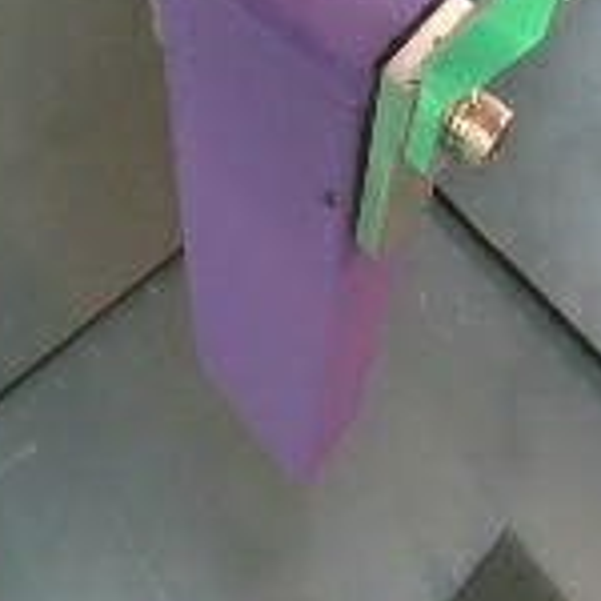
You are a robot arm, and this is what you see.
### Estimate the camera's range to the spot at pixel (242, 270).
approx. 17.7 cm

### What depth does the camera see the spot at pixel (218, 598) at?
approx. 30.6 cm

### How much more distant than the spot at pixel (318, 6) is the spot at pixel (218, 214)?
approx. 5.0 cm

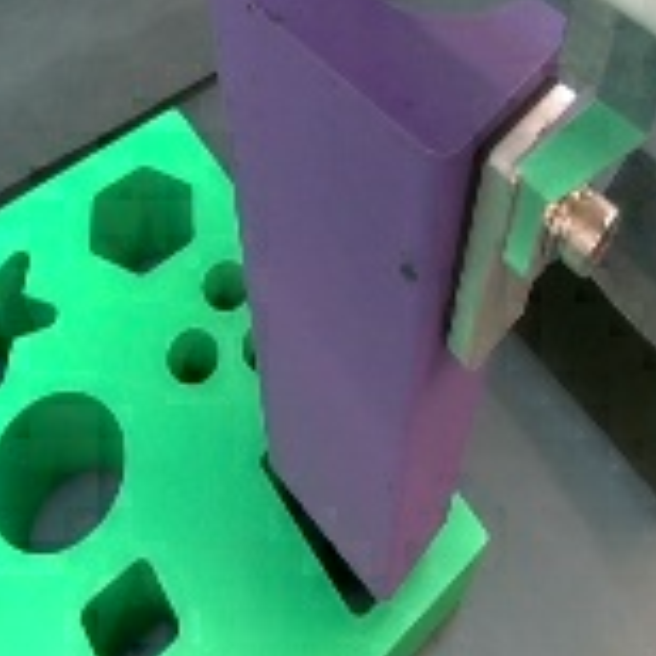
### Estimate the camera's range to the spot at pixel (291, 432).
approx. 20.6 cm

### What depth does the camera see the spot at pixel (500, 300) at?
approx. 12.7 cm

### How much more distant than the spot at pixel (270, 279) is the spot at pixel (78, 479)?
approx. 13.9 cm

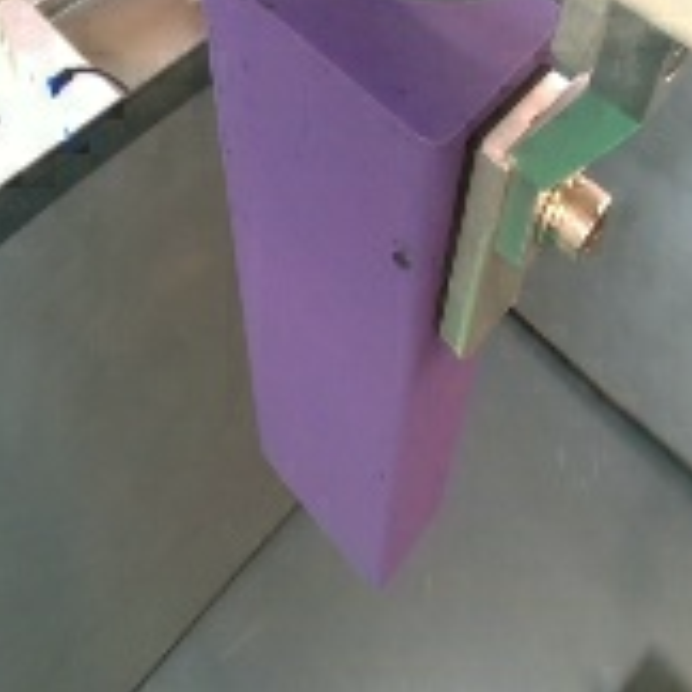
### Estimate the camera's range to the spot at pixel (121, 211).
approx. 38.5 cm

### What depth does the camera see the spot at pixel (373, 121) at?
approx. 11.4 cm

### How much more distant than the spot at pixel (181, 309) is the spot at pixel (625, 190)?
approx. 8.9 cm

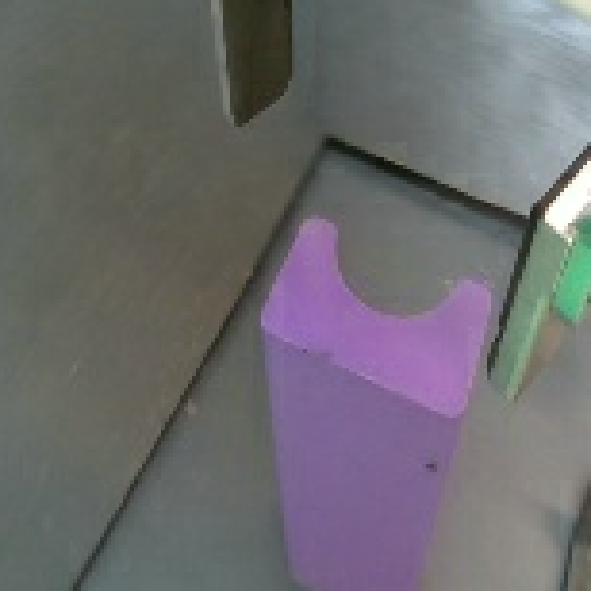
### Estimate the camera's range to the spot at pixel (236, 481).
approx. 31.0 cm

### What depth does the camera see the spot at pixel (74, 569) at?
approx. 28.0 cm

